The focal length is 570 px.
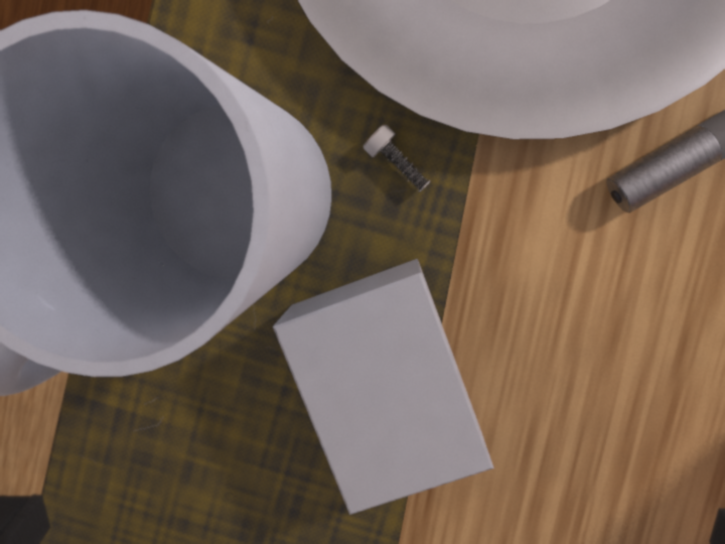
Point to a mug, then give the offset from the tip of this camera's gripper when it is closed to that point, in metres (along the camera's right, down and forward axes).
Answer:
(137,197), offset (-0.081, -0.064, 0.113)

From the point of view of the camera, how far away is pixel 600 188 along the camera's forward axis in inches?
8.07

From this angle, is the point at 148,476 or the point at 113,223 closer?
the point at 113,223

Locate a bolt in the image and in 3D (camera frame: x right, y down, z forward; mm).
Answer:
(394,155), at (11, -41, 200)

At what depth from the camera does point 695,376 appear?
213mm

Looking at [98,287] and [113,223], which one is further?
[113,223]

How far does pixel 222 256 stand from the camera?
21.3cm

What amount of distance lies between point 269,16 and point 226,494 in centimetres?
18.5

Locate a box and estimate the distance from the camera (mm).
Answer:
(383,388), 184 mm

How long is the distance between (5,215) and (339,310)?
9.4cm

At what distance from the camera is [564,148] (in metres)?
0.204

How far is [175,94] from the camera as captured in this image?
175 millimetres

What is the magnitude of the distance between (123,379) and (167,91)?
11.9 cm

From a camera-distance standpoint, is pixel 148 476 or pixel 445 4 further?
pixel 148 476

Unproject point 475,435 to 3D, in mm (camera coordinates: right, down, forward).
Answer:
(37, 53, 185)

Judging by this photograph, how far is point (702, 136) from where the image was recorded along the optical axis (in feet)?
0.617

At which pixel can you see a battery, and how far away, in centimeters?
[670, 164], 18.9 centimeters

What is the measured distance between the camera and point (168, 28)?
8.11 inches

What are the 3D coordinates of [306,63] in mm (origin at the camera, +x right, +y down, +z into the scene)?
(-20, -75, 205)

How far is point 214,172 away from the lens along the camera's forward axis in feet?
0.685

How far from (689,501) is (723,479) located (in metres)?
0.015
